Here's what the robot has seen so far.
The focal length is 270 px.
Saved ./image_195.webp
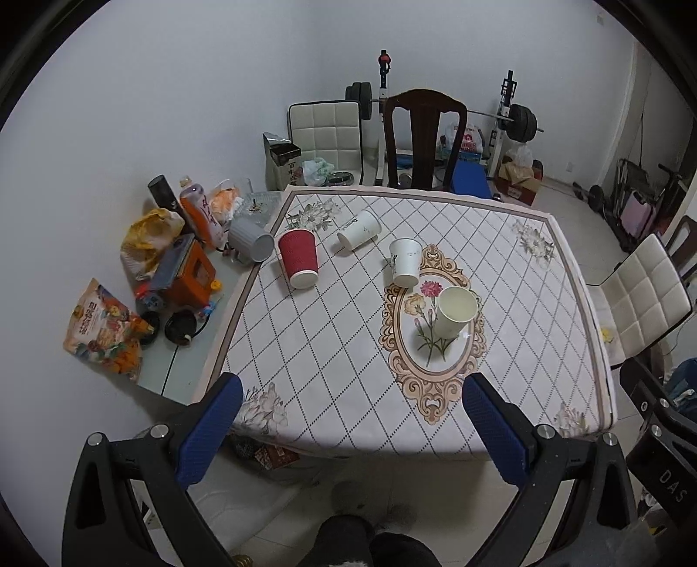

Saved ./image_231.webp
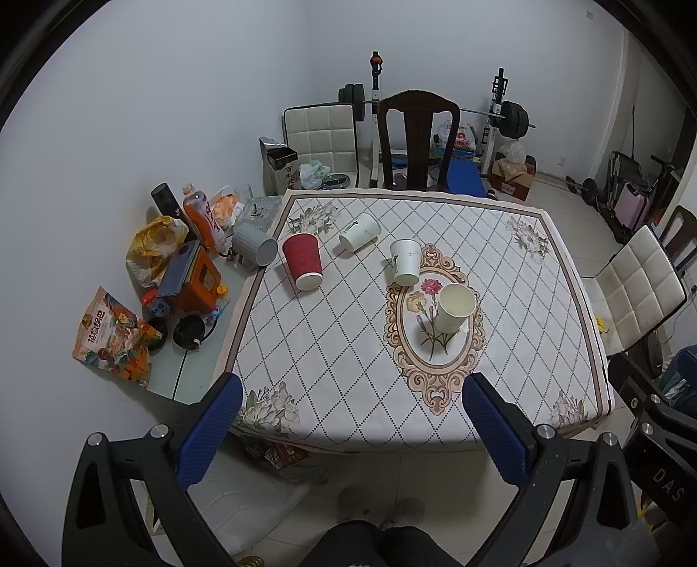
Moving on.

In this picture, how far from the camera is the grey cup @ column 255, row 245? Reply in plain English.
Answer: The camera is separated from the grey cup @ column 255, row 245 by 59 centimeters.
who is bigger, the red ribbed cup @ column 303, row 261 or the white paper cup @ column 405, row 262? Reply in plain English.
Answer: When the red ribbed cup @ column 303, row 261 is compared to the white paper cup @ column 405, row 262, the one with the greater longest dimension is the red ribbed cup.
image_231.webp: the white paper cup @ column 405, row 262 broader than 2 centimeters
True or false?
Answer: True.
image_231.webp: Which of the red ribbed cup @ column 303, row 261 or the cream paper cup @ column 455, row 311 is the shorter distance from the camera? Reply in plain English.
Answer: Of the red ribbed cup @ column 303, row 261 and the cream paper cup @ column 455, row 311, nearest the camera position is the cream paper cup.
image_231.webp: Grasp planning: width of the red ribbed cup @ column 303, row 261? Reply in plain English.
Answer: The breadth of the red ribbed cup @ column 303, row 261 is about 7 centimeters.
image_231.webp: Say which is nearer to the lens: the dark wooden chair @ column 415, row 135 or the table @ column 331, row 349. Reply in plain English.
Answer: Of the dark wooden chair @ column 415, row 135 and the table @ column 331, row 349, the shallower in depth is the table.
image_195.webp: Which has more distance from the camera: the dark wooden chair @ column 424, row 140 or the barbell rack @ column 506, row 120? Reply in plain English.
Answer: Measured from the camera, the farther of the barbell rack @ column 506, row 120 and the dark wooden chair @ column 424, row 140 is the barbell rack.
